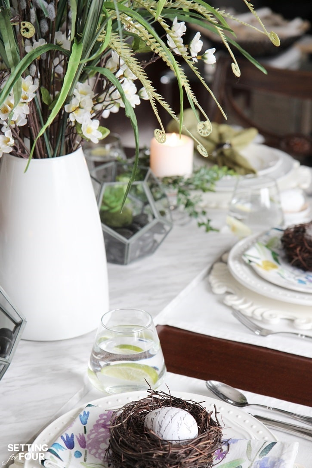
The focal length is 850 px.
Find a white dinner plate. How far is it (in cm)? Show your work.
Position in the image: (262, 164)
Endpoints: (216, 182), (289, 155)
Span in the image = sqrt((289 - 216)^2 + (182 - 155)^2) = 78 px
Physical span: about 15.6 cm
Distance = focal length * physical span / span in the image = 850 * 15.6 / 78 = 170.0 cm
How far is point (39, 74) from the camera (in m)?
1.05
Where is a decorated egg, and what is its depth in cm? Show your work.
Position in the image: (172, 424)
Endpoints: (145, 418), (197, 430)
Span in the image = sqrt((197 - 145)^2 + (430 - 418)^2) = 53 px
Physical span: about 5.6 cm
Distance = focal length * physical span / span in the image = 850 * 5.6 / 53 = 89.8 cm
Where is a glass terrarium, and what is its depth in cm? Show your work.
Position in the image: (134, 213)
Endpoints: (119, 161), (141, 258)
Span in the image = sqrt((141 - 119)^2 + (258 - 161)^2) = 99 px
Physical span: about 15.7 cm
Distance = focal length * physical span / span in the image = 850 * 15.7 / 99 = 134.8 cm
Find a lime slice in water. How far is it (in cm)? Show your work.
Position in the image: (131, 372)
Endpoints: (100, 369), (158, 375)
Span in the image = sqrt((158 - 100)^2 + (375 - 369)^2) = 58 px
Physical span: about 7.0 cm
Distance = focal length * physical span / span in the image = 850 * 7.0 / 58 = 102.6 cm
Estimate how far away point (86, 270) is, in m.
1.13
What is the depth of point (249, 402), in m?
1.05
